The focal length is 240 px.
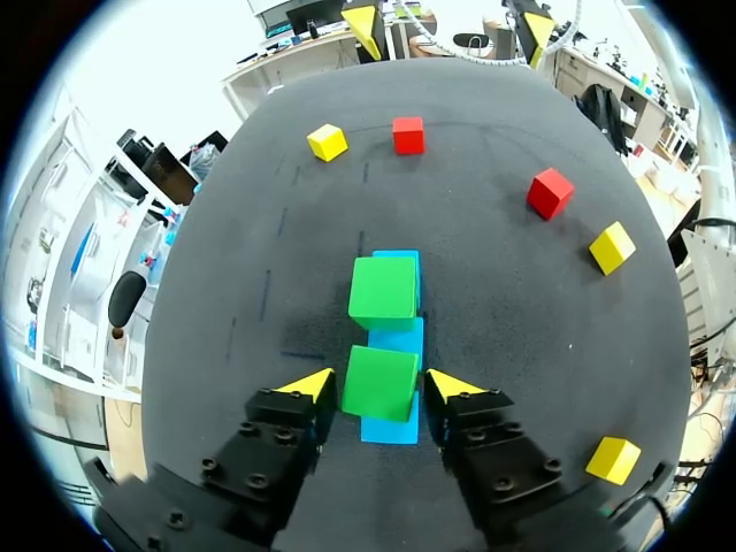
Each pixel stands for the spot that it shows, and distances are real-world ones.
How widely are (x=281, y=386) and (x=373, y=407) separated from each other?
0.101 m

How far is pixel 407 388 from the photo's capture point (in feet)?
0.302

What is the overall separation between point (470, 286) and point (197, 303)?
0.265 m

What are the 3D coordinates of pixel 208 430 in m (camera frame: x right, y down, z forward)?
(-0.157, 0.138, 0.149)

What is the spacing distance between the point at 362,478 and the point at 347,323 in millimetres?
114

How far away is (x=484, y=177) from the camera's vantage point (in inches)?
7.97

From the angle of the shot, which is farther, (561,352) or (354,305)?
(561,352)

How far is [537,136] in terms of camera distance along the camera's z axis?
0.220 m

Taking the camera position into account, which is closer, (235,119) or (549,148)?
(549,148)

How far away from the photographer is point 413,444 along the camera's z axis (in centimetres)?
12.9

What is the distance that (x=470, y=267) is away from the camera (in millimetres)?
170

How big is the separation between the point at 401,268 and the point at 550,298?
12.4cm

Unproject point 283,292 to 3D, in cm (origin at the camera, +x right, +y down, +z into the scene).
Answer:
(-8.0, 1.0, 19.0)

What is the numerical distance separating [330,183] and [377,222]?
78 millimetres

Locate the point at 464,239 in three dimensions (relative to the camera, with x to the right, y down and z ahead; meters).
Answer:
(0.066, -0.032, 0.180)

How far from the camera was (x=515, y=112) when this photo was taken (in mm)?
246

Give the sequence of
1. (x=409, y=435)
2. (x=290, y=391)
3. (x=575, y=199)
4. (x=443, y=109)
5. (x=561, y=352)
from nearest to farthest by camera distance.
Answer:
(x=290, y=391)
(x=409, y=435)
(x=561, y=352)
(x=575, y=199)
(x=443, y=109)

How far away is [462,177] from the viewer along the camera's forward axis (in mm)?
206

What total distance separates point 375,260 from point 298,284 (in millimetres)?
98

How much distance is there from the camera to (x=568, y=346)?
131 millimetres

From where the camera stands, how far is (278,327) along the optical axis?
0.178 metres

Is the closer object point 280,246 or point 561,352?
point 561,352

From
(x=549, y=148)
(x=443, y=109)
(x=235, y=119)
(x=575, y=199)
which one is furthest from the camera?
(x=235, y=119)
